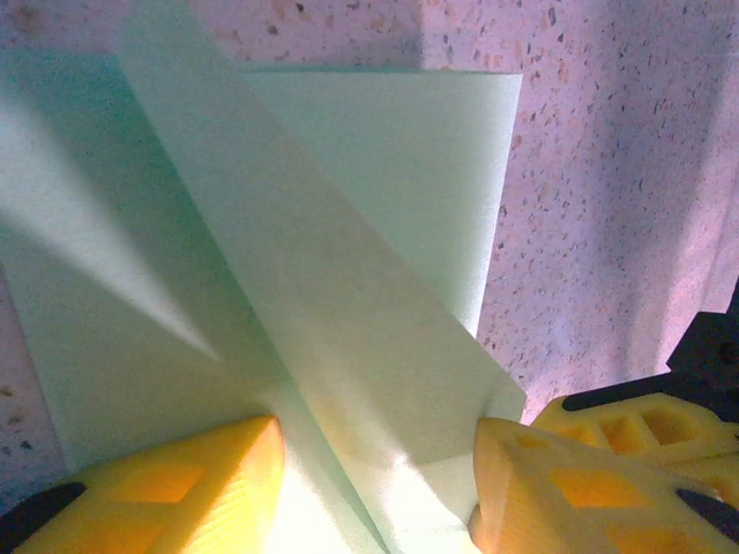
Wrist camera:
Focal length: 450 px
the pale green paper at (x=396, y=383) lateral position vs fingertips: Right: 0.004 m
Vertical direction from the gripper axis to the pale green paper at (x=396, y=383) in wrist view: Up
